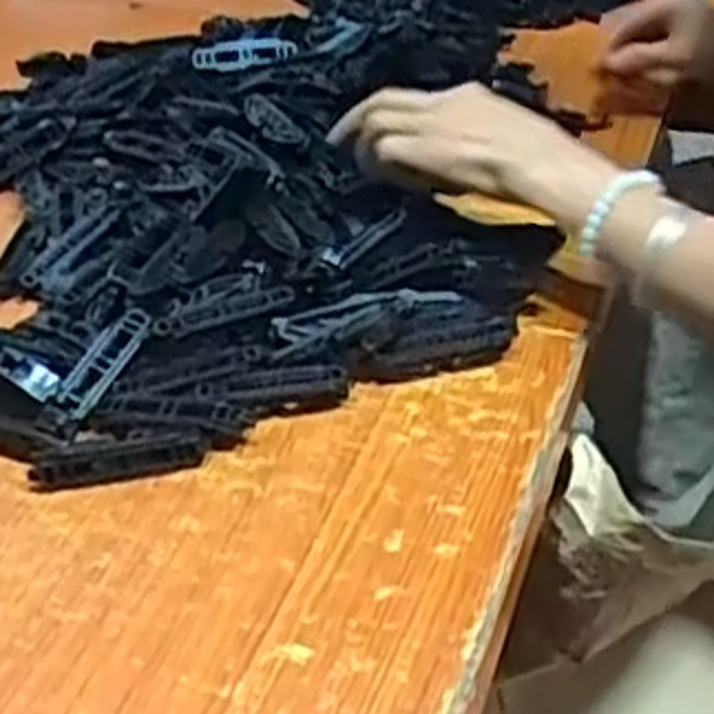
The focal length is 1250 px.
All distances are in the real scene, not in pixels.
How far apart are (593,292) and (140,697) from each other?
0.336 m

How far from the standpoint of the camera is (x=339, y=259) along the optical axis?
67.0 centimetres

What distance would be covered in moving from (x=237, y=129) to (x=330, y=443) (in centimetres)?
28.6

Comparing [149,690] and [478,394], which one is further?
[478,394]

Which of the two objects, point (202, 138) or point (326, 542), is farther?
point (202, 138)

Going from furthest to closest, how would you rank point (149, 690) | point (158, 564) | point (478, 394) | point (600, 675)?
point (600, 675), point (478, 394), point (158, 564), point (149, 690)

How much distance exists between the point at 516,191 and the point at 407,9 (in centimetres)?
38.4

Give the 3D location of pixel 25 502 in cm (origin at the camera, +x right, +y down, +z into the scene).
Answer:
(-15.2, 6.7, 58.6)

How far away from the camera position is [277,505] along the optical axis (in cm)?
57.6

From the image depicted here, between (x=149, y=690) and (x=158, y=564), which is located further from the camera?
(x=158, y=564)

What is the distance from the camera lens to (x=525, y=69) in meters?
0.952

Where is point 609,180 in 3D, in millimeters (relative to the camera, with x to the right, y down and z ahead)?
(130, -91, 639)

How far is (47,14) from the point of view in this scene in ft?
3.808

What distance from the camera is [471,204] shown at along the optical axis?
732 millimetres

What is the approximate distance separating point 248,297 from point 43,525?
16.2cm

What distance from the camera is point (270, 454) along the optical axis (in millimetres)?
606

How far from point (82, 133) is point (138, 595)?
42.0 centimetres

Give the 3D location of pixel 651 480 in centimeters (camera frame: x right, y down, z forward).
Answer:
(25.1, 10.6, 105.1)

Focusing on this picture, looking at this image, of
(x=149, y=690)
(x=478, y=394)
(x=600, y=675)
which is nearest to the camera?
(x=149, y=690)

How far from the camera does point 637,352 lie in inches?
38.85

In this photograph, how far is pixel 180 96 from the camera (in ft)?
2.869

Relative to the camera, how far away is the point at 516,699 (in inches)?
31.90

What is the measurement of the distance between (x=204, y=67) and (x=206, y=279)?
278 millimetres
